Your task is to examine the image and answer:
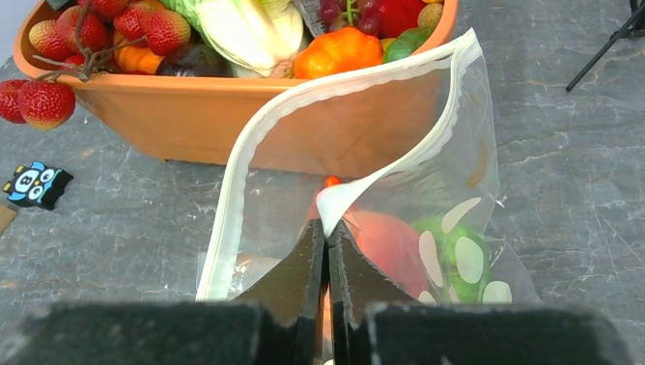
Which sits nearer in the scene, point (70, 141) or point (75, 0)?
point (75, 0)

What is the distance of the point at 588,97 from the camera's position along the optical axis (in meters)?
0.414

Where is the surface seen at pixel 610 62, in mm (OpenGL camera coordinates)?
(304, 127, -430)

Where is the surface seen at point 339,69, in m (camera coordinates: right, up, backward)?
(0.013, 0.084, -0.309)

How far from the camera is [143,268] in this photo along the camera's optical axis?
0.423 meters

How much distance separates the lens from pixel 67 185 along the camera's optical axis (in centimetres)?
50.2

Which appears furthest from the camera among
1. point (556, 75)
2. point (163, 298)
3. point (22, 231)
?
point (22, 231)

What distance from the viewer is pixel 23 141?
0.560 metres

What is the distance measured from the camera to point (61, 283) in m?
0.436

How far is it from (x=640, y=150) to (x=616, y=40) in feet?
0.377

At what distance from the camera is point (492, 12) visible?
19.68 inches

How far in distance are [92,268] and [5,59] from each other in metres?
0.457

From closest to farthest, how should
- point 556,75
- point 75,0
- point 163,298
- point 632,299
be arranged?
1. point 632,299
2. point 75,0
3. point 163,298
4. point 556,75

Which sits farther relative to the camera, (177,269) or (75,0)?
(177,269)

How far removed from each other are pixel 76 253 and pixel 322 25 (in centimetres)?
34.9

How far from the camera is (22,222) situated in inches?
19.22

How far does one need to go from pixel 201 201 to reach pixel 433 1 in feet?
1.001

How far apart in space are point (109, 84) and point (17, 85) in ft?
0.281

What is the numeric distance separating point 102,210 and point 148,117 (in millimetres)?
166

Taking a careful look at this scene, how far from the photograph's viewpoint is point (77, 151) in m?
0.529

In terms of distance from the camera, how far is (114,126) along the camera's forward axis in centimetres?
40.5

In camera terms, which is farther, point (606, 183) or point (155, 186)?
point (155, 186)

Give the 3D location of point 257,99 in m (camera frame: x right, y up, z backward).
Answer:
(-0.047, 0.060, -0.302)
